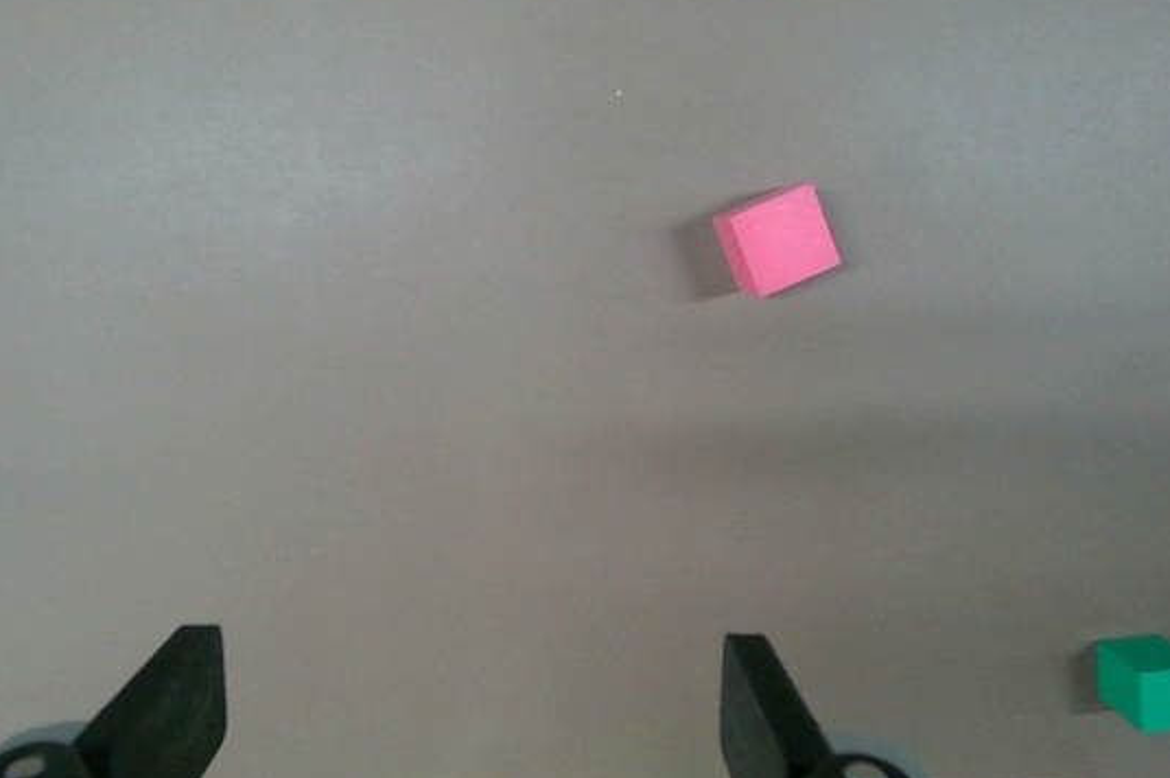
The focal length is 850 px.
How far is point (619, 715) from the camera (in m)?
0.694
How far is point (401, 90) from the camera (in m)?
0.618
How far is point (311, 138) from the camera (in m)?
0.625
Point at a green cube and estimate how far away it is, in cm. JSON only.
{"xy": [1151, 680], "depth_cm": 62.6}
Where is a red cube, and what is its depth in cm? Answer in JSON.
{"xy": [777, 241], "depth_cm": 57.0}
